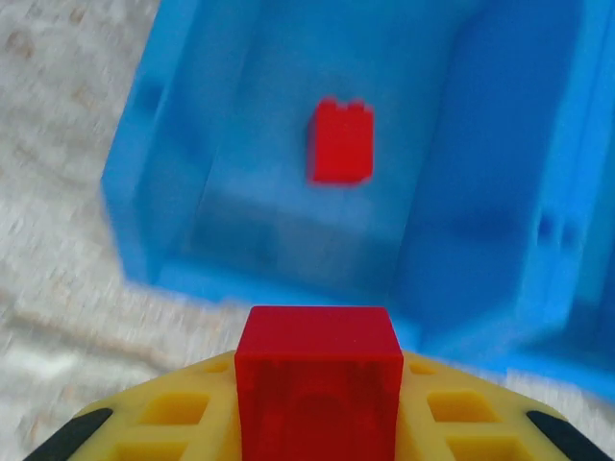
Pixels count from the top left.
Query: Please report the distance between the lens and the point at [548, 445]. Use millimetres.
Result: 53 millimetres
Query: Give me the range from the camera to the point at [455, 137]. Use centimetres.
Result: 21.5 centimetres
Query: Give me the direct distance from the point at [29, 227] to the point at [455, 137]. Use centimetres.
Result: 24.4 centimetres
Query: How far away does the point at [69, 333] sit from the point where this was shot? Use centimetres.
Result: 20.9 centimetres
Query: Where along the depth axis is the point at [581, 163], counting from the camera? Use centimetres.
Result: 13.5 centimetres
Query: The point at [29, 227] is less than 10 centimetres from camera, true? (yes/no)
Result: no
